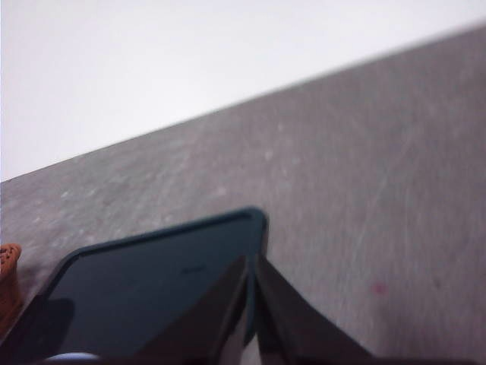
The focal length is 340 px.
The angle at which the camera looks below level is 29°.
